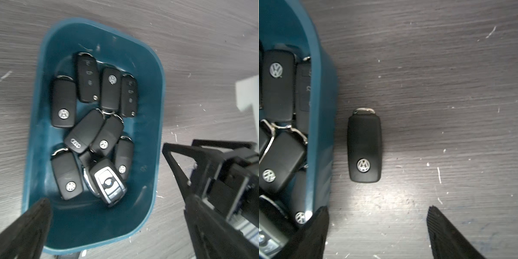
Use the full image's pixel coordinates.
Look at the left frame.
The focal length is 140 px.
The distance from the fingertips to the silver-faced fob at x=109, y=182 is 5 inches.
